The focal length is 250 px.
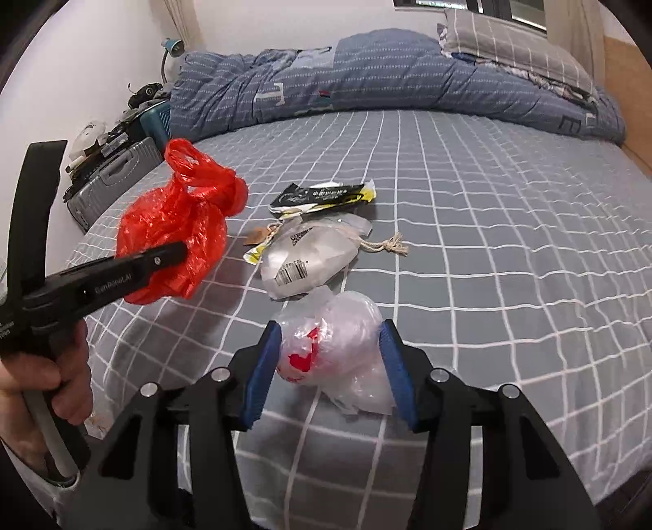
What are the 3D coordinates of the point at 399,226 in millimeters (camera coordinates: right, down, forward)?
(80, -50, 285)

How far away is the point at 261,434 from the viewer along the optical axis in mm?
146

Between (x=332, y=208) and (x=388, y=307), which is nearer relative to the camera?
(x=388, y=307)

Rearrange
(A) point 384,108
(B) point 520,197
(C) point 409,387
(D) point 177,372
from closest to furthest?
1. (C) point 409,387
2. (D) point 177,372
3. (B) point 520,197
4. (A) point 384,108

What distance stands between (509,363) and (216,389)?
196 mm

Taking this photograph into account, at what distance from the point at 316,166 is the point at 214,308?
1.057ft

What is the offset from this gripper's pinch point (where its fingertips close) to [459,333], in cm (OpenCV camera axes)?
(10.2, 1.5, 5.2)

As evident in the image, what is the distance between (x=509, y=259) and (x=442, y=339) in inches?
5.21

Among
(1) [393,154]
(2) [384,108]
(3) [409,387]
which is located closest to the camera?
(3) [409,387]

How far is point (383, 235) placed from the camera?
278 millimetres

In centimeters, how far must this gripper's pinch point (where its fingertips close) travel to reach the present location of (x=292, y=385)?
7.1

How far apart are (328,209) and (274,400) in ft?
0.766

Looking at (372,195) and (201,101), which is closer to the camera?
(372,195)

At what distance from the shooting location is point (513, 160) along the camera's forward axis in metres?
0.396

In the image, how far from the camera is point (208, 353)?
0.680 ft

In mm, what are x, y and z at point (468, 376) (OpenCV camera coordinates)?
(100, 78, 153)

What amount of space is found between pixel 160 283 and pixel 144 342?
0.400 ft

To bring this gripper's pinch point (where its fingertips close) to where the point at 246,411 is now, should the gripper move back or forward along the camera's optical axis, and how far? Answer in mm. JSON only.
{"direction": "back", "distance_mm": 67}

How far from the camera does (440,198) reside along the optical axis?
0.317 m

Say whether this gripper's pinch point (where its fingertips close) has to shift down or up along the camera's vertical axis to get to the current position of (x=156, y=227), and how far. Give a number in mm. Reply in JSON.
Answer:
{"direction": "up", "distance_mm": 72}

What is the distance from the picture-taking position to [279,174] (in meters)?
0.448

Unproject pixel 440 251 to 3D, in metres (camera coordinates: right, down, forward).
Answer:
(0.115, -0.019, 0.248)

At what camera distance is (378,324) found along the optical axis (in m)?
0.117

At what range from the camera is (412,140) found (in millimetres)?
491

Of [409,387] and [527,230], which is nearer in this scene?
[409,387]

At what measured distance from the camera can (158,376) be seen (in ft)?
0.631

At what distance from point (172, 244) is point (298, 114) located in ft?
2.724
